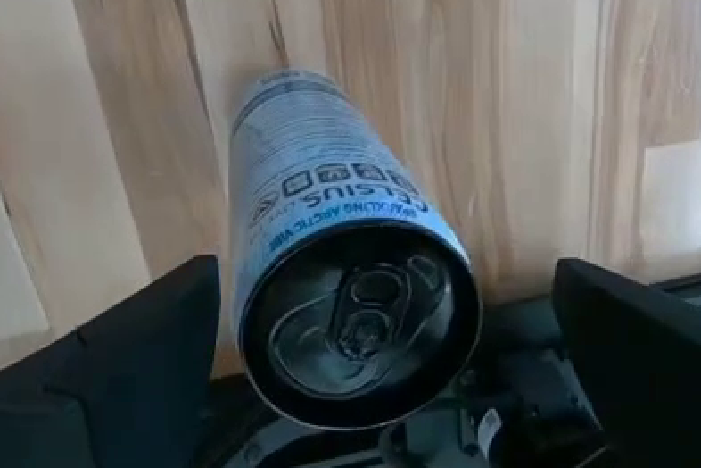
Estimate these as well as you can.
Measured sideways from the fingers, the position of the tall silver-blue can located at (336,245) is 1.3 cm left.
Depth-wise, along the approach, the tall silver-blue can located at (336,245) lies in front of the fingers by 1.1 cm.
